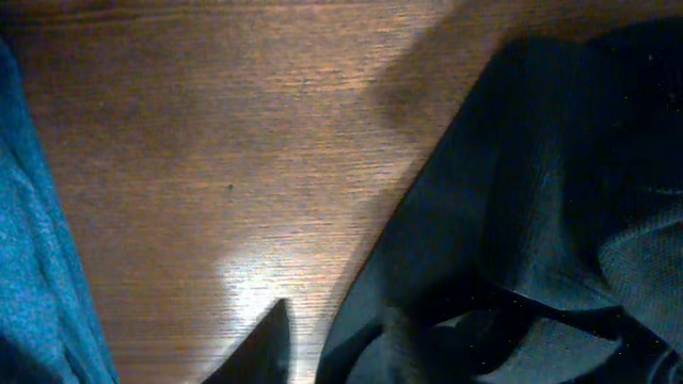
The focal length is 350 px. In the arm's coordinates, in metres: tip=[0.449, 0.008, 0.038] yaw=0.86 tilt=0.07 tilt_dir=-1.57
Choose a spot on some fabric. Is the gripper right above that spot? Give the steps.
Fabric: pixel (53, 348)
Going straight down, the gripper lands at: (346, 224)
Offset right in the picture: about -0.132 m
Offset up in the picture: about -0.062 m
Picture right, in the arm's axes = (cos(yaw), sin(yaw)) = (cos(0.86), sin(0.86)) = (0.652, 0.758)
Picture up, in the arm's axes = (-sin(yaw), cos(yaw)) = (-0.758, 0.652)
Move = offset right * picture right + offset up * picture up = -0.132 * (0.652, 0.758) + (-0.062) * (-0.758, 0.652) = (-0.039, -0.140) m
Goal = tip + move = (0.449, 0.008) + (-0.039, -0.140) = (0.410, -0.132) m
Length of the move = sqrt((-0.039)^2 + (-0.140)^2) = 0.145 m
Lined up (within 0.02 m)? 0.145 >= 0.02, so no
